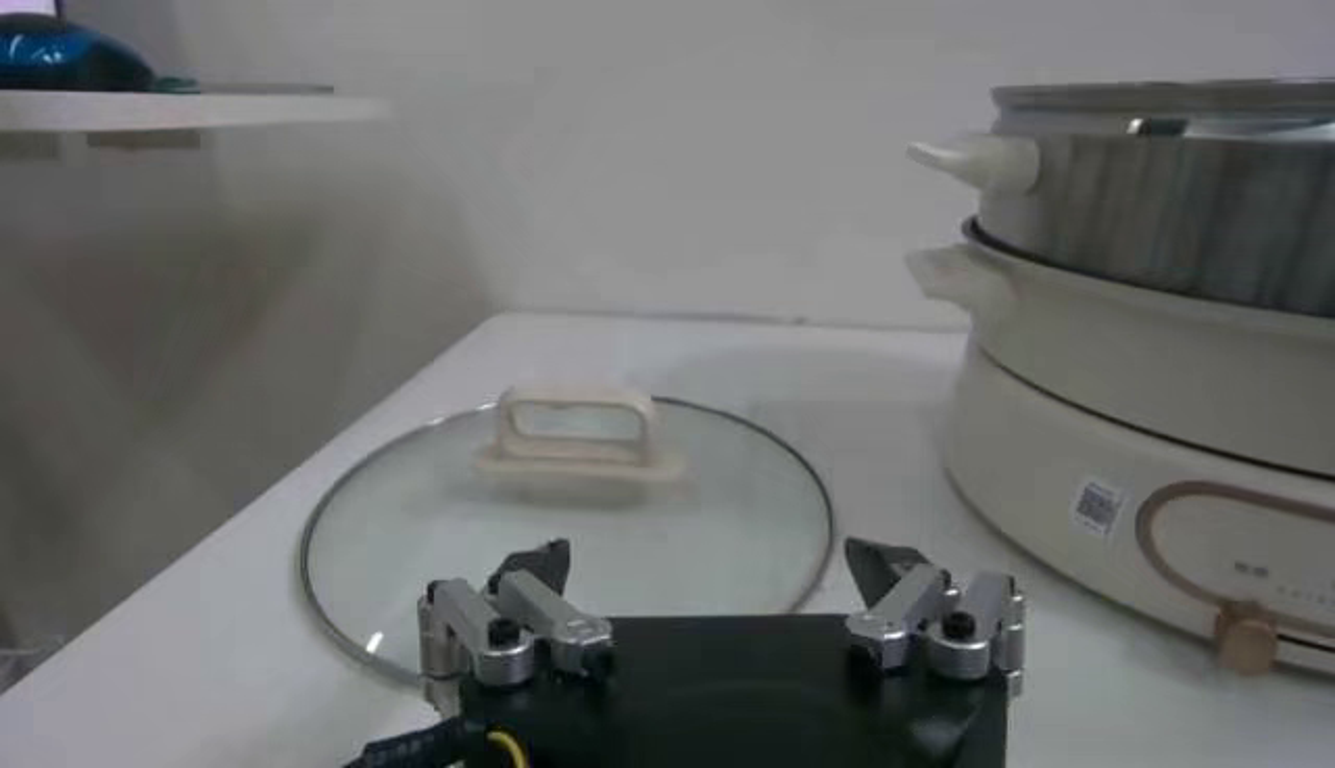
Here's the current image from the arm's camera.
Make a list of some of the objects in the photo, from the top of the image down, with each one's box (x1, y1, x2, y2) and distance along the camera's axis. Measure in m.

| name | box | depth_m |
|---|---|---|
| blue computer mouse | [0, 13, 154, 92] | 0.355 |
| metal steamer pot | [909, 79, 1335, 317] | 0.241 |
| white electric cooker | [909, 81, 1335, 674] | 0.266 |
| white wall shelf | [0, 90, 388, 134] | 0.347 |
| glass pot lid | [298, 388, 834, 680] | 0.385 |

